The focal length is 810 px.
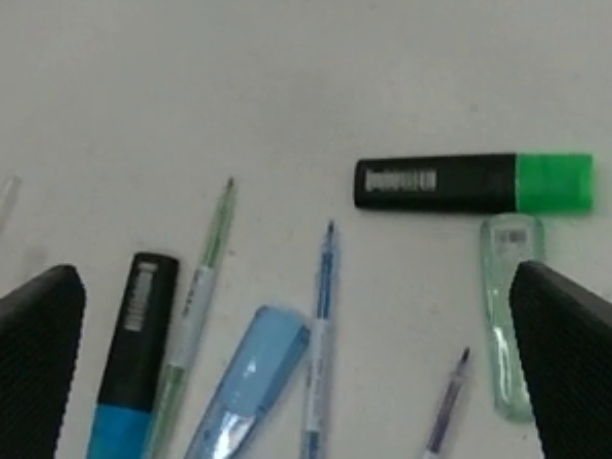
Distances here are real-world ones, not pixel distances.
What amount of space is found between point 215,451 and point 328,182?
133 mm

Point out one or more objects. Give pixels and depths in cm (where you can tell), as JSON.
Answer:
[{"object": "black-and-blue highlighter", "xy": [128, 363], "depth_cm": 38.1}, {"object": "black-and-green highlighter", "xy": [474, 184], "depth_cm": 35.2}, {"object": "small clear cap", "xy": [3, 204]}]

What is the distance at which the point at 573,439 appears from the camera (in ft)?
0.394

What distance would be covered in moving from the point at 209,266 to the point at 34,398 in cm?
26.5

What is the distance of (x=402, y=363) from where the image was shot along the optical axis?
0.360 metres

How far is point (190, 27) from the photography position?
1.412 ft

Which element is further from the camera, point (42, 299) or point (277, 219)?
point (277, 219)

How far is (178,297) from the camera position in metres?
0.397

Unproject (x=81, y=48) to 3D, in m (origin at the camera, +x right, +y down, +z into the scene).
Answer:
(-0.126, -0.102, 0.447)

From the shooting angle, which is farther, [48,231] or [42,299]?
[48,231]

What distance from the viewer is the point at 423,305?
0.363 meters

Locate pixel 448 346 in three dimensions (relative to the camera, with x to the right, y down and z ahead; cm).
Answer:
(6.1, 5.0, 35.6)

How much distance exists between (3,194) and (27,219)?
23 mm

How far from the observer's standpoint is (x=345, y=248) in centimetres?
37.9

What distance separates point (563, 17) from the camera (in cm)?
37.3

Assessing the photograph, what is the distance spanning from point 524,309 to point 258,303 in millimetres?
247

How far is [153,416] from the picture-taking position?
38.2 cm

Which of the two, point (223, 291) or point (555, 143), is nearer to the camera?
point (555, 143)
